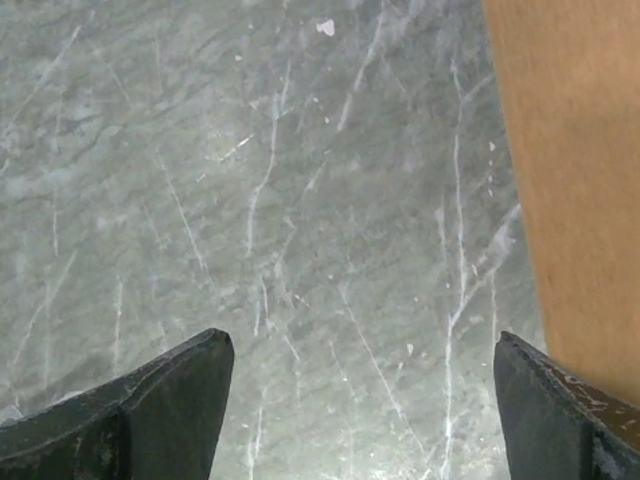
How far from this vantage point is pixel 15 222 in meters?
0.44

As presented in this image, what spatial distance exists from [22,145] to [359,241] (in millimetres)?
250

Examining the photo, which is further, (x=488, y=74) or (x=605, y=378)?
(x=488, y=74)

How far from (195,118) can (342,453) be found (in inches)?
9.85

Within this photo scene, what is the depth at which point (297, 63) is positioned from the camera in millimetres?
402

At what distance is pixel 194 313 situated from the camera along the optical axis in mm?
411

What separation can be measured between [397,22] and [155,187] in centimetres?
19.9

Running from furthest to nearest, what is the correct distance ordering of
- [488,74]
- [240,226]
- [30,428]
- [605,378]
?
[240,226], [488,74], [605,378], [30,428]

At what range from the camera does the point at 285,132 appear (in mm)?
402

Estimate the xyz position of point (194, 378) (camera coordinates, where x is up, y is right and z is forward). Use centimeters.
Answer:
(-2.9, -2.6, 12.1)

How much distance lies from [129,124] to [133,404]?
35.8 cm

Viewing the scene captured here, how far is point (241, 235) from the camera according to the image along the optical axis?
0.41 metres

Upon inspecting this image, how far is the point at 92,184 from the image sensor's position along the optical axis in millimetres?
427

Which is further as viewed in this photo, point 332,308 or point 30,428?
point 332,308

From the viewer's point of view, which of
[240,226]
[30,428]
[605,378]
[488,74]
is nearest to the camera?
[30,428]

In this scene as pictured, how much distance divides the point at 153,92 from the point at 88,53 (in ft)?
0.18

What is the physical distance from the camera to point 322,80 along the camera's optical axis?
0.40 m

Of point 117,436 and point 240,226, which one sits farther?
point 240,226

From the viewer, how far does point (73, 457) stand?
0.255 ft

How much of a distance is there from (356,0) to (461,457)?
0.31 metres

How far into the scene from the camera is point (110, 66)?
42.6cm

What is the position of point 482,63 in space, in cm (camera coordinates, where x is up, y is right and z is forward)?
(11.6, 10.7, 37.9)

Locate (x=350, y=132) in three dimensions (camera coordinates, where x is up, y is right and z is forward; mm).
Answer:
(72, 21, 394)
